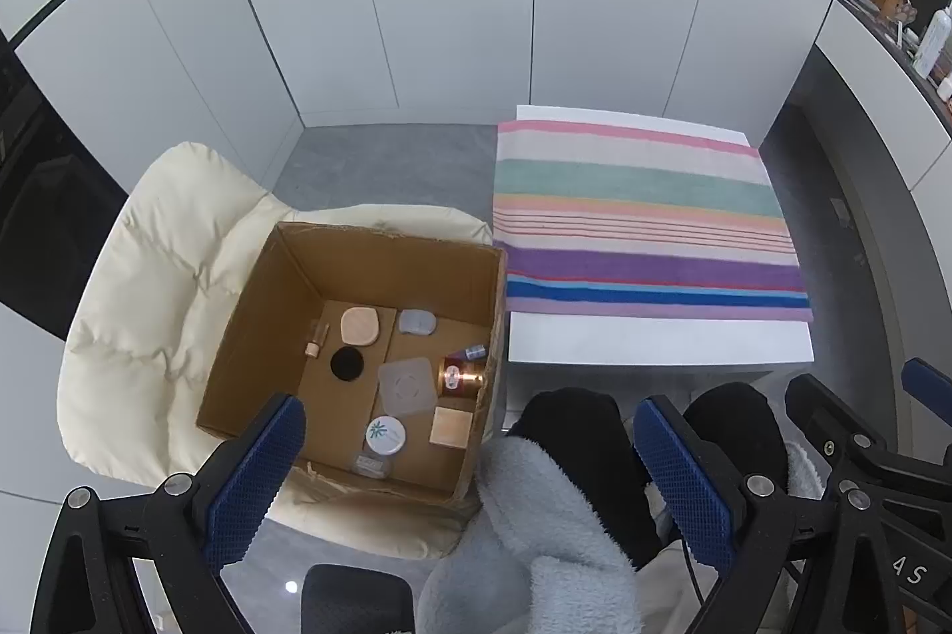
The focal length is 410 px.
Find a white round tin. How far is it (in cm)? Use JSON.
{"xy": [386, 434], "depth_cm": 54.2}
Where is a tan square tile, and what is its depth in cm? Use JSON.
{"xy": [451, 426], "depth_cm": 51.9}
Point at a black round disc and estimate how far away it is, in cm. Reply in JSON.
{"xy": [346, 363], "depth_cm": 60.3}
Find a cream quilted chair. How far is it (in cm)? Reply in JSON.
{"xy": [158, 287], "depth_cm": 46.7}
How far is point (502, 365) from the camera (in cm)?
58.6
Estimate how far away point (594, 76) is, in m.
1.138
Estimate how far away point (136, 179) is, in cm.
72.6
